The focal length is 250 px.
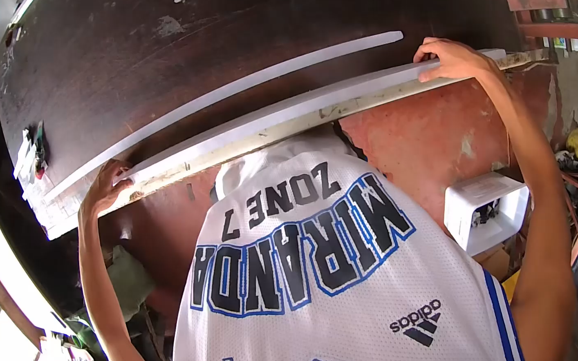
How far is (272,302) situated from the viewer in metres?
0.226

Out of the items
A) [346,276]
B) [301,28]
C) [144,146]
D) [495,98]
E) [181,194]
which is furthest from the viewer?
[181,194]

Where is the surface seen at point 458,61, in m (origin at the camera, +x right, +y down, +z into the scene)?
(0.282, -0.199, 0.318)

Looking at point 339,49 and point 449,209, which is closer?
point 339,49

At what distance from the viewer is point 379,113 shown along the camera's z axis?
1.242 m

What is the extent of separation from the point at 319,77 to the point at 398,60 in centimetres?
17.1

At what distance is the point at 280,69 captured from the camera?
0.434 metres

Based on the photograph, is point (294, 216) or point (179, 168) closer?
point (294, 216)

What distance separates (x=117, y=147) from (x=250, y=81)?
330 millimetres

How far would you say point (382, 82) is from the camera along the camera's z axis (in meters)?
0.416

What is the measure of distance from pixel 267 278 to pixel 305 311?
2.68 inches

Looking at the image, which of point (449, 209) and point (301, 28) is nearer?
point (301, 28)

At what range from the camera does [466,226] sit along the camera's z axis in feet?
4.047

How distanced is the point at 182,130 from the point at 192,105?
2.22 inches

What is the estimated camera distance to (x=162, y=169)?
49.4 centimetres

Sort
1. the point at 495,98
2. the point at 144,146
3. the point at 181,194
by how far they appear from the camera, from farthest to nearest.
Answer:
the point at 181,194, the point at 144,146, the point at 495,98

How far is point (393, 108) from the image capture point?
123.0 cm

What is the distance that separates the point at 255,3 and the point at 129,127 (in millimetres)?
360

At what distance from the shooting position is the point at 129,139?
463 millimetres

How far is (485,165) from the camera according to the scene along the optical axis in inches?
57.18

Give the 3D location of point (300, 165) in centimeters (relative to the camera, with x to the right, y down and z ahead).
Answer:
(1.7, -2.2, 36.7)

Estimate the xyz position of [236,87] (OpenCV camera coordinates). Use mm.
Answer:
(-102, -174, 444)

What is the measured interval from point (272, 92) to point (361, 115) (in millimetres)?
950
